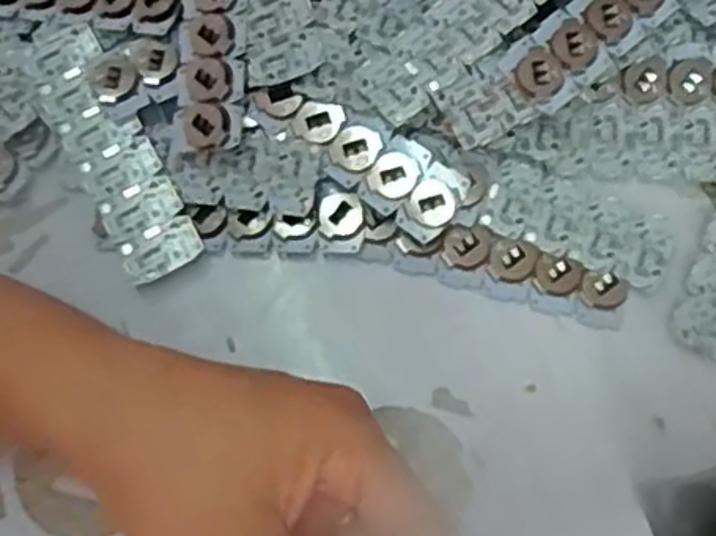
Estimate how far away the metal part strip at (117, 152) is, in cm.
36.1
